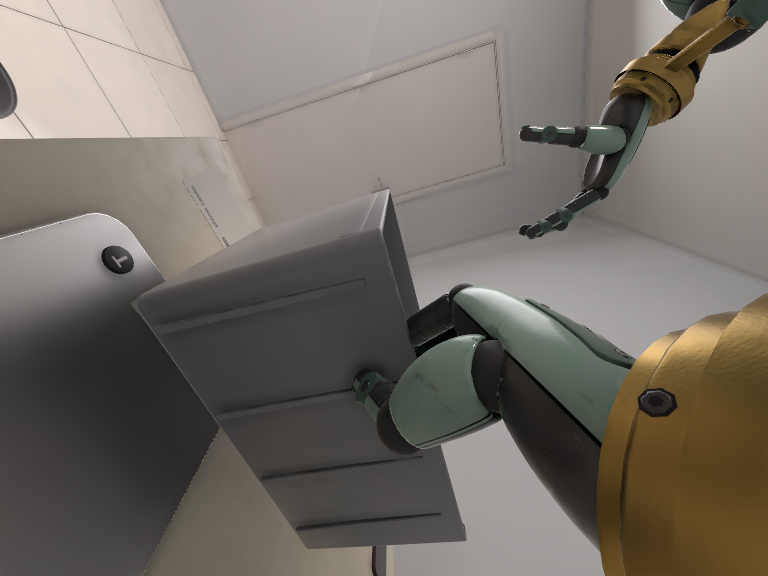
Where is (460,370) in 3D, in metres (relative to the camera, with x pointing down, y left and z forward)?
(0.021, -0.020, 0.075)

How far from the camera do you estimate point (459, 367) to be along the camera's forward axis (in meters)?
0.075

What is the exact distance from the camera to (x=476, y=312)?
0.303ft

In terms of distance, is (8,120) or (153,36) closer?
(8,120)

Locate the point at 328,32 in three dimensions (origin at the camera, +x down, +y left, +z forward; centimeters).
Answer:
(-166.0, 36.1, 188.9)

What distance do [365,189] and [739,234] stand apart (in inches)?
84.18

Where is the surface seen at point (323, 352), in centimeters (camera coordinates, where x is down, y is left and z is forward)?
(3.2, 3.0, 14.2)

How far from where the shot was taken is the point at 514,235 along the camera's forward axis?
243.5cm

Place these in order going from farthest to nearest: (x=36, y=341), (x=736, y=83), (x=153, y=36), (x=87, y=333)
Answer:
(x=153, y=36) > (x=736, y=83) > (x=87, y=333) > (x=36, y=341)

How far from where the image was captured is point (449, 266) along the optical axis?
2.269 meters

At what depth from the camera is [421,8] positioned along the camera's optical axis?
6.061 feet

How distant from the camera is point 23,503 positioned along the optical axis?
0.117 m

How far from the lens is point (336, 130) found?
7.060 ft

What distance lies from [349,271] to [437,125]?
7.857ft

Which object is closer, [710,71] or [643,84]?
[643,84]

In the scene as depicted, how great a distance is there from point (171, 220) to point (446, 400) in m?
0.286

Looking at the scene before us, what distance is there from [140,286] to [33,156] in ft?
0.289

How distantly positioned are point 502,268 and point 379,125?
4.500 ft

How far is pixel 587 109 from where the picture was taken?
2103 millimetres

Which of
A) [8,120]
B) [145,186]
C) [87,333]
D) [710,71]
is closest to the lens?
[87,333]

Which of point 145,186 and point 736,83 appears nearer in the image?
point 145,186

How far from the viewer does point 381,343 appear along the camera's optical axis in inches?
5.42

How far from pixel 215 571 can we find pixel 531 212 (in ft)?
9.135
